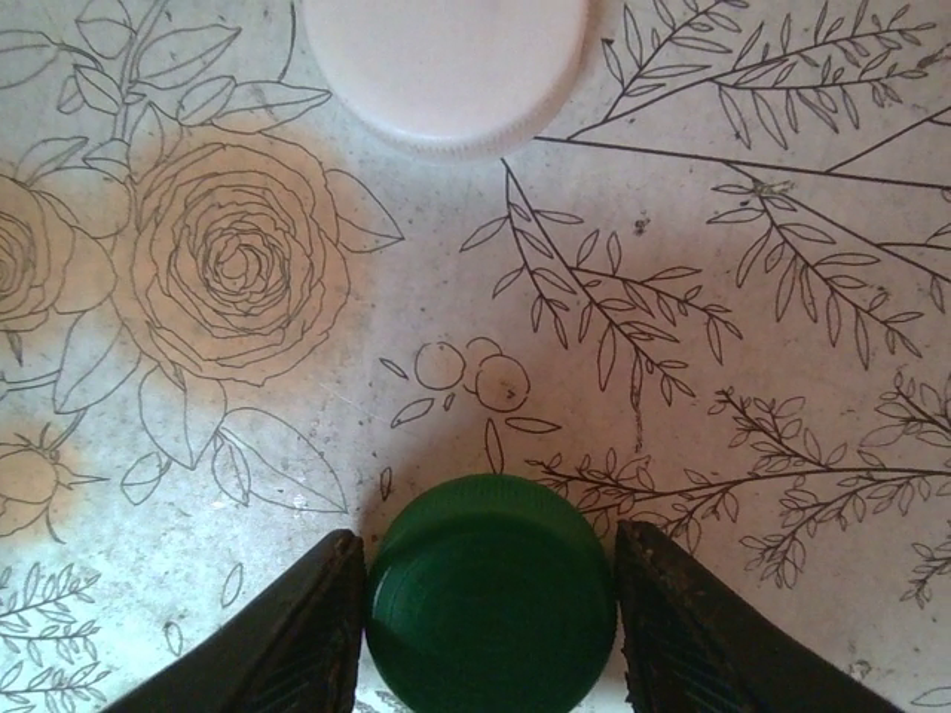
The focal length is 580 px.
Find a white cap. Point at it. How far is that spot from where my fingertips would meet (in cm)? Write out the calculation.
Where the fingertips would meet: pixel (489, 555), depth ≈ 9.6 cm
White cap: pixel (450, 77), depth ≈ 7.9 cm
Forward = object depth − fingertip depth = 7.9 − 9.6 = -1.7 cm
Right of the fingertips ≈ -0.6 cm
Down from the fingertips ≈ -7.1 cm
Total distance = √(forward² + right² + down²) = √((-1.7)² + (-0.6)² + (-7.1)²) = 7.3 cm
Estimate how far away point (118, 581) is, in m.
0.10
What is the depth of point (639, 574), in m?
0.08
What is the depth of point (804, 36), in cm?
8.6
